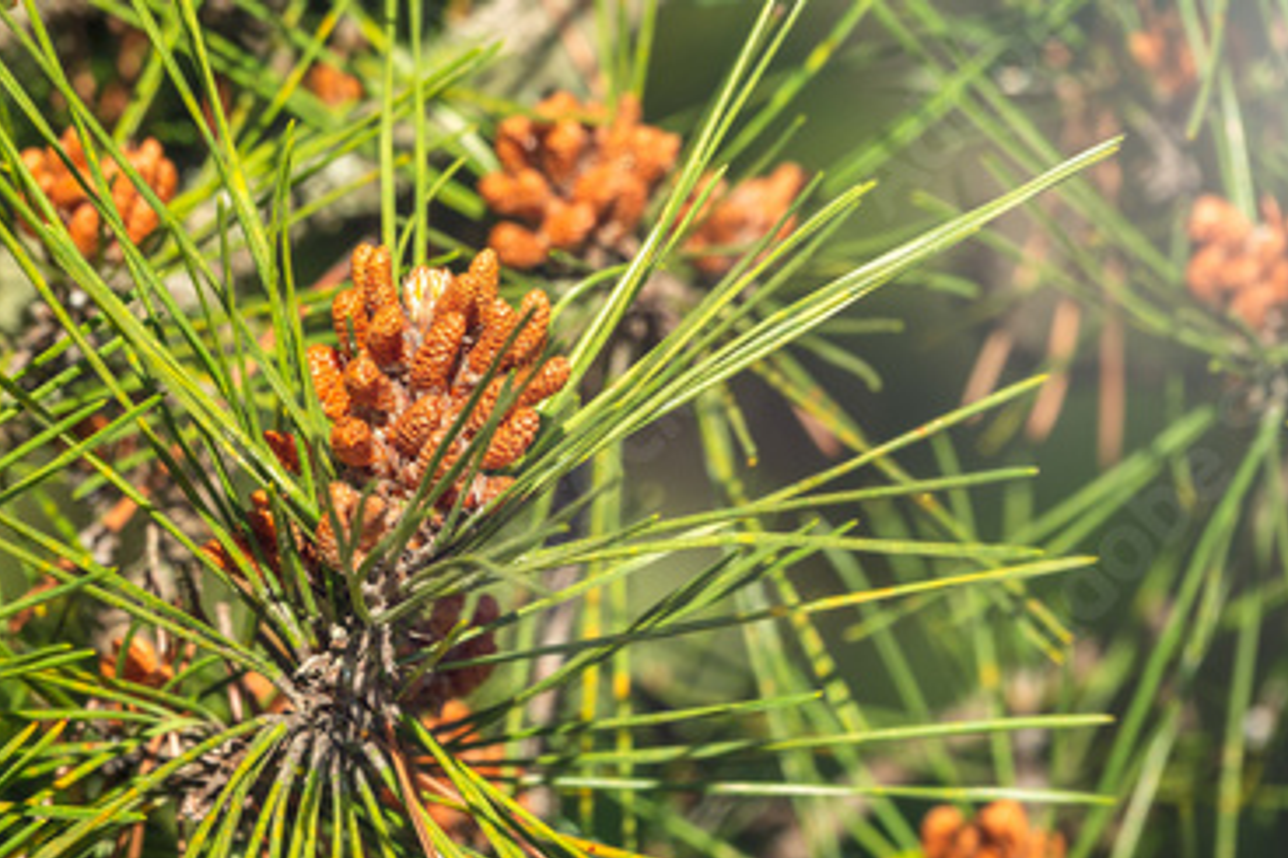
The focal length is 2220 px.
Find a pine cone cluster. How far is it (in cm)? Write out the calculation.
Position in the image: (418, 425)
Opposite edges: (407, 702), (481, 253)
Size in the image = sqrt((481 - 407)^2 + (702 - 253)^2) = 455 px
Real size ≈ 5.3 cm
Depth = focal length * real size / size in the image = 2220 * 5.3 / 455 = 25.9 cm
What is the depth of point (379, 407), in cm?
26.1
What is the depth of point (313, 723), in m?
0.266
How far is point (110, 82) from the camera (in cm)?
36.6
